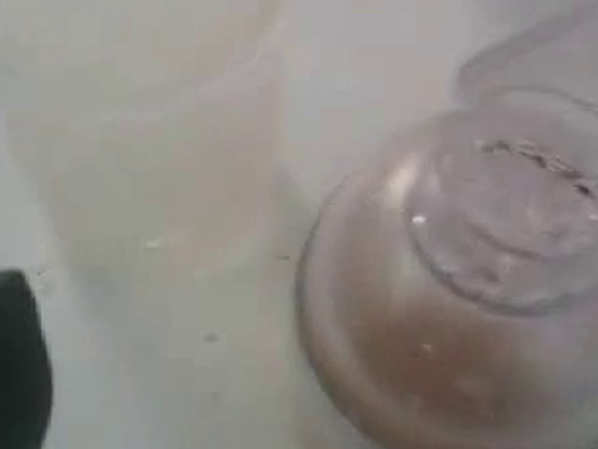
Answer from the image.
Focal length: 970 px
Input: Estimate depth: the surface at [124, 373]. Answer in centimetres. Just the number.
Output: 37.8
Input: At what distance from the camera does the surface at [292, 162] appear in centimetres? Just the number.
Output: 42.3
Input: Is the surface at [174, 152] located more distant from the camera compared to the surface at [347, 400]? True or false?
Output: true
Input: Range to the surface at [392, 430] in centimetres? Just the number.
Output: 21.8
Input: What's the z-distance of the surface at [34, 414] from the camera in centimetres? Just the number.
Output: 12.6
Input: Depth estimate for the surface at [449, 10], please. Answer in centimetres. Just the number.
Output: 46.9
